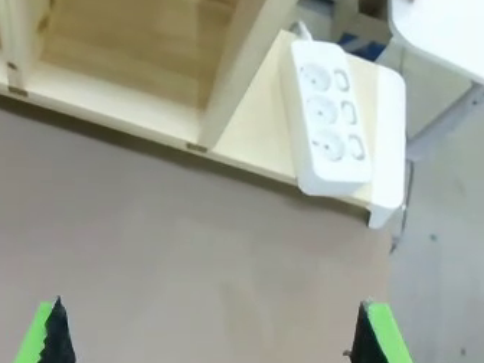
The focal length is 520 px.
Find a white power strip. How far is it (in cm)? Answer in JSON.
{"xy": [323, 110], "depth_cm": 53.9}
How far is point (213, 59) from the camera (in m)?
0.56
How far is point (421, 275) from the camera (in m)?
1.62
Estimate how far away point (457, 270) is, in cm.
166.5
